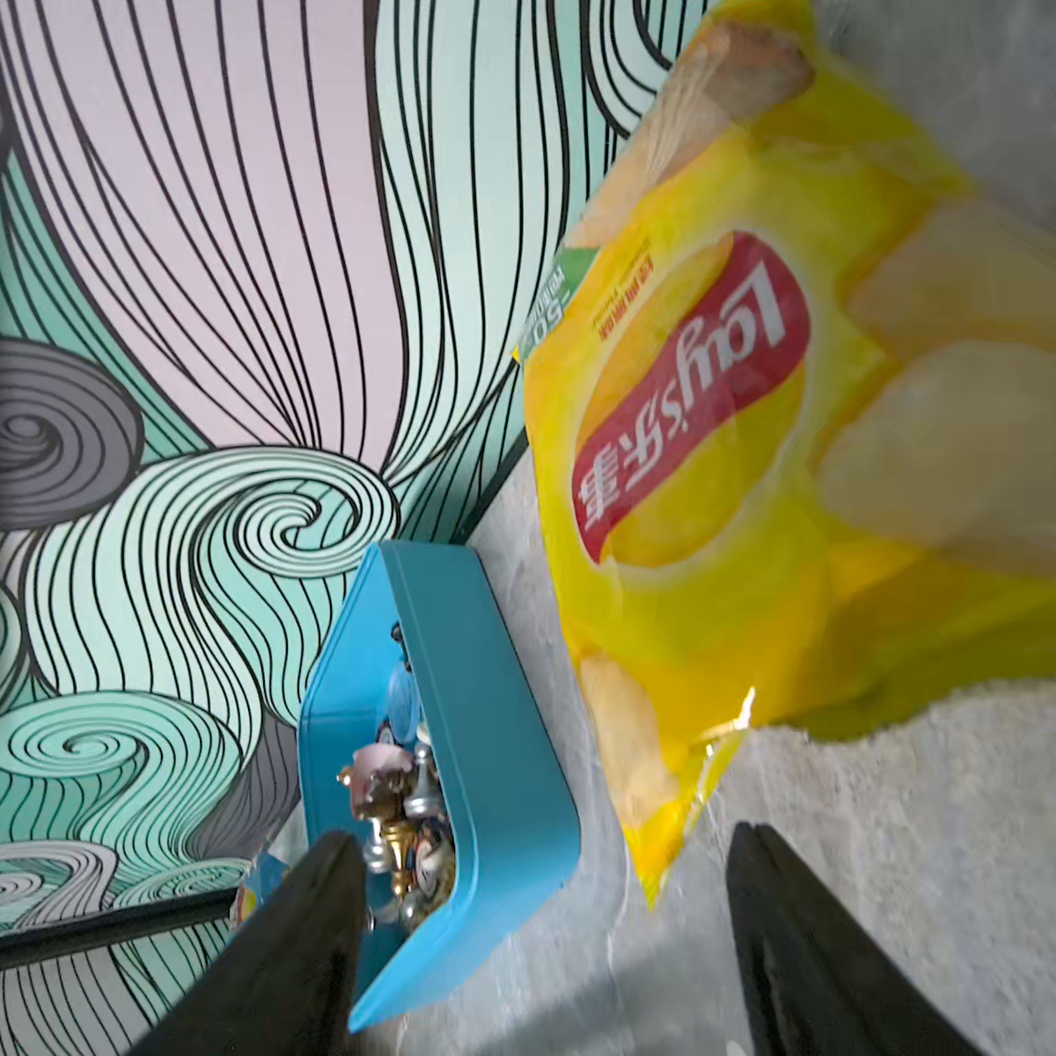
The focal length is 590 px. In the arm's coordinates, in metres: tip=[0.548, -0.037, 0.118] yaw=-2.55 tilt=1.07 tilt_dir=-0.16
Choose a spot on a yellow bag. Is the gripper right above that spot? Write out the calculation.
Yellow bag: at (914, 464)
Going straight down, the gripper lands at: (875, 770)
Error right in the image ~ 0.041 m
Error up in the image ~ 0.061 m
Image right, in the arm's axes = (cos(yaw), sin(yaw)) = (cos(-2.55), sin(-2.55)) = (-0.830, -0.558)
Image up, in the arm's axes = (-sin(yaw), cos(yaw)) = (0.558, -0.830)
Move = error right * image right + error up * image up = 0.041 * (-0.830, -0.558) + 0.061 * (0.558, -0.830) = (0.000, -0.074) m
New position = tip + move = (0.548, -0.037) + (0.000, -0.074) = (0.548, -0.111) m
Length of the move = sqrt(0.000**2 + (-0.074)**2) = 0.074 m
Lined up (within 0.02 m)? 0.074 >= 0.02, so no
